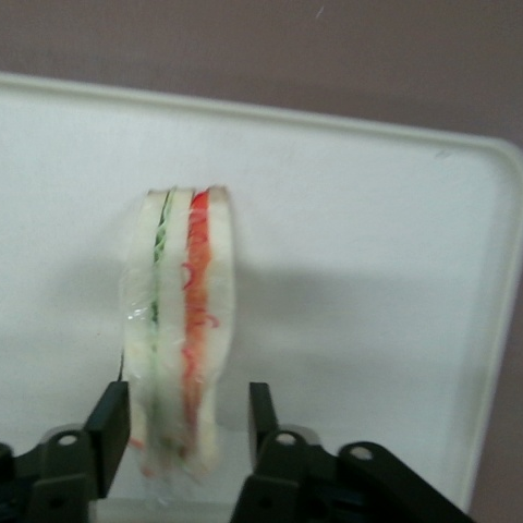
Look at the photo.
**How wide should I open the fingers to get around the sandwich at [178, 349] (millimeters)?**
Approx. 53 millimeters.

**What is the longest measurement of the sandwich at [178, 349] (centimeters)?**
Approx. 14.7 centimeters.

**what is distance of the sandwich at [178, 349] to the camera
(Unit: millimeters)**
Approx. 196 millimeters.

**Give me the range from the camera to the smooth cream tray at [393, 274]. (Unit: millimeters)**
Approx. 257 millimeters.

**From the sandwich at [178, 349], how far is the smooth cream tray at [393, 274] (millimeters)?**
Approx. 143 millimeters.

